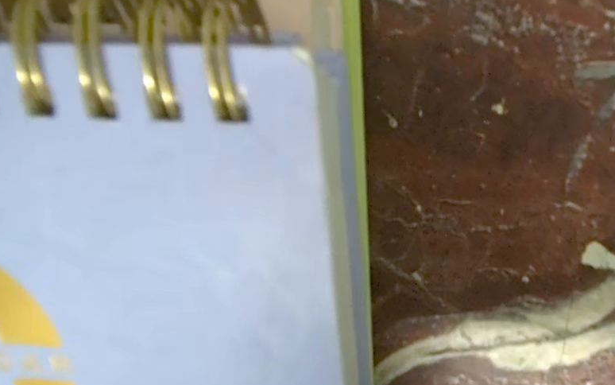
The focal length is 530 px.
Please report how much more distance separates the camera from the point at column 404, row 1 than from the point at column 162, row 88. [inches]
1.4 in
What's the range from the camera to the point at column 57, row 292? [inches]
3.5 in
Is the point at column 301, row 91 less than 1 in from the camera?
nope
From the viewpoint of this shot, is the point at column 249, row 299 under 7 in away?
yep
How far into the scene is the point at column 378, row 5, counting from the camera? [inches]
4.4 in
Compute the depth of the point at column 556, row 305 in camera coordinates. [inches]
4.5 in
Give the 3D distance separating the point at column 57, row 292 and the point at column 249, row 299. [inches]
1.1 in
